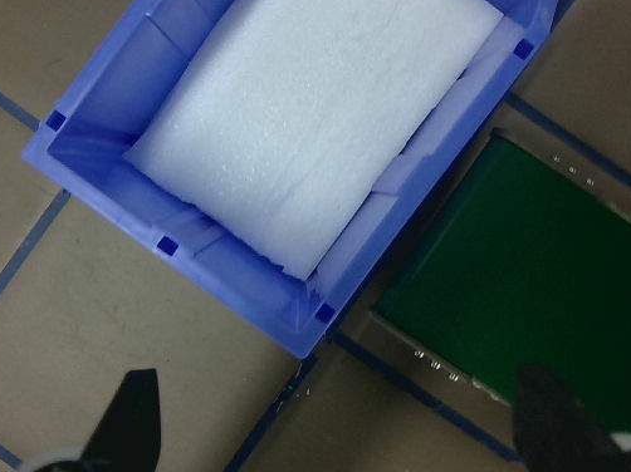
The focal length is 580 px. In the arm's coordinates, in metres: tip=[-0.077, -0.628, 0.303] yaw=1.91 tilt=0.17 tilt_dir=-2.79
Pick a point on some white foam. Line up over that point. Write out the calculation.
White foam: pixel (348, 33)
Where the gripper would land: (307, 270)
Error right in the image ~ 0.034 m
Error up in the image ~ 0.178 m
Image right, in the arm's axes = (cos(yaw), sin(yaw)) = (cos(1.91), sin(1.91)) = (-0.333, 0.943)
Image up, in the arm's axes = (-sin(yaw), cos(yaw)) = (-0.943, -0.333)
Move = error right * image right + error up * image up = 0.034 * (-0.333, 0.943) + 0.178 * (-0.943, -0.333) = (-0.179, -0.027) m
New position = tip + move = (-0.077, -0.628) + (-0.179, -0.027) = (-0.256, -0.655) m
Length of the move = sqrt((-0.179)**2 + (-0.027)**2) = 0.181 m
Lined up already (within 0.02 m)? 0.181 >= 0.02, so no
